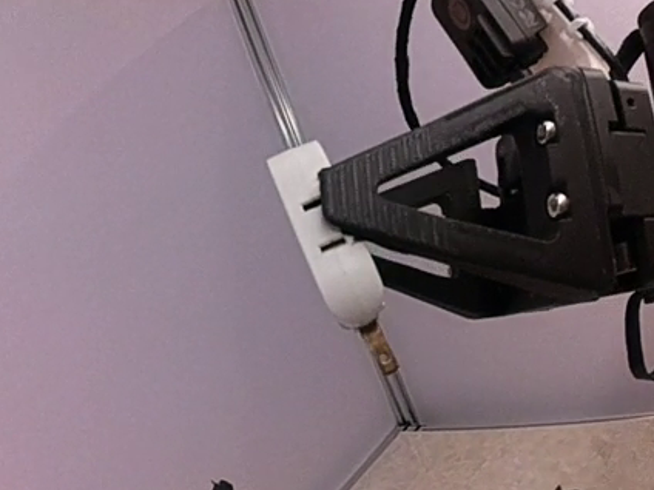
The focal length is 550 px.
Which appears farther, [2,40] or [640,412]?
[640,412]

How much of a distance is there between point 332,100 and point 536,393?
2.081ft

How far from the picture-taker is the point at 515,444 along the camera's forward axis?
31.18 inches

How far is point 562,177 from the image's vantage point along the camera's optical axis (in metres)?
0.14

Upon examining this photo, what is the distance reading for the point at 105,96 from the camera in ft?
2.46

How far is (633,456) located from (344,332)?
557 millimetres

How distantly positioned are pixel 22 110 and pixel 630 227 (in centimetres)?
73.6

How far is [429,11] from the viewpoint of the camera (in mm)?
782

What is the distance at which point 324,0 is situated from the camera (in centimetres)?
88.7

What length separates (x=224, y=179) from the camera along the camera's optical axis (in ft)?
2.90

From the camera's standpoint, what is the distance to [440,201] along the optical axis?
0.17 metres

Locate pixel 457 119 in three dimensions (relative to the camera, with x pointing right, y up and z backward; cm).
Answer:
(3.5, 3.5, -14.4)

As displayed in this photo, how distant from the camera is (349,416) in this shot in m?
0.96

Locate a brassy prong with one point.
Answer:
(378, 345)

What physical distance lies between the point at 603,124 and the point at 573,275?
0.143ft

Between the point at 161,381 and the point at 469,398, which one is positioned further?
the point at 469,398

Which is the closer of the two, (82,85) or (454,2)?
(454,2)

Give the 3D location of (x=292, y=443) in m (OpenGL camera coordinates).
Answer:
(-0.061, -0.324, -0.855)
